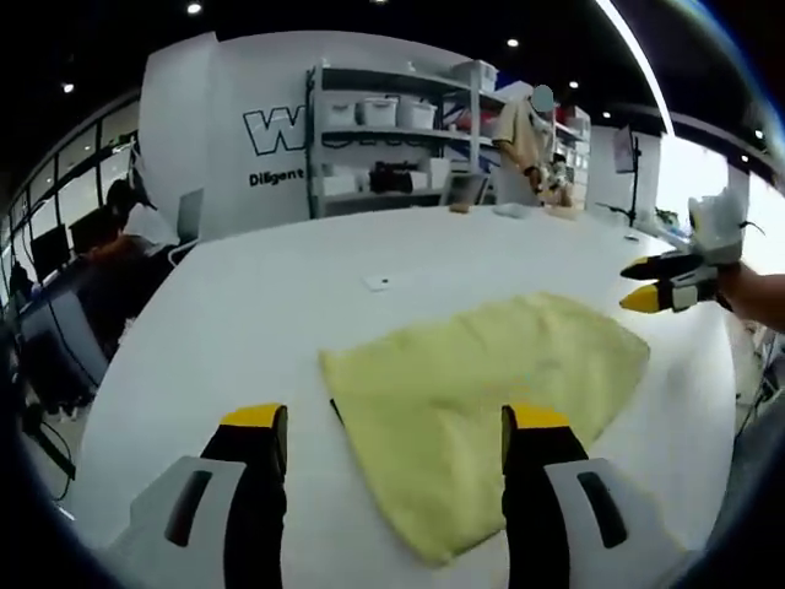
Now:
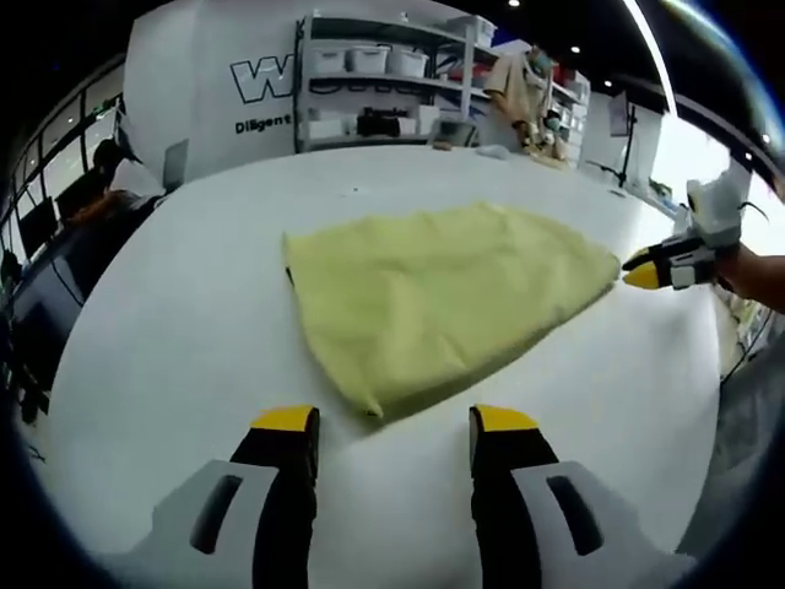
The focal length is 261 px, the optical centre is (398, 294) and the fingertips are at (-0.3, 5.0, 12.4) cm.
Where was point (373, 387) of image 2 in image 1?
[447, 543]
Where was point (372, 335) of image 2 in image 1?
[439, 495]
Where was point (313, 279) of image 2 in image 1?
[365, 421]
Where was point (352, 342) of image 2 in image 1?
[420, 501]
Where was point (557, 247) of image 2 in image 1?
[594, 342]
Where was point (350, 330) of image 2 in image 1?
[416, 488]
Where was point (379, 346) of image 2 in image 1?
[446, 503]
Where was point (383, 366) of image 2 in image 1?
[452, 522]
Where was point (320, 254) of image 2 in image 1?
[366, 385]
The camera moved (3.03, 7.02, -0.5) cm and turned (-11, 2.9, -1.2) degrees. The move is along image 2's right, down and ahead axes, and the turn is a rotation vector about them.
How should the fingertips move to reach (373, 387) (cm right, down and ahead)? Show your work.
In image 1: (447, 543)
Lens distortion: too large to triangulate
Depth by eye ≈ 12.2 cm
Right of the camera ≈ -1.2 cm
Down from the camera ≈ 4.5 cm
From the fingertips = (right, down, depth) − fingertips = (-1.2, 4.5, 12.2) − (-0.3, 5.0, 12.4) = (-0.9, -0.5, -0.2) cm
Between the fingers? yes
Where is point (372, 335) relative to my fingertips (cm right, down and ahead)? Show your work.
In image 1: (439, 495)
Lens distortion: too large to triangulate
Depth by eye ≈ 15.2 cm
Right of the camera = (x − centre x) × depth ÷ focal length = (372 − 398) × 15.2 ÷ 261 = -1.5 cm
Down from the camera = (y − centre y) × depth ÷ focal length = (335 − 294) × 15.2 ÷ 261 = 2.4 cm
From the fingertips = (right, down, depth) − fingertips = (-1.5, 2.4, 15.2) − (-0.3, 5.0, 12.4) = (-1.2, -2.6, 2.8) cm
Between the fingers? no
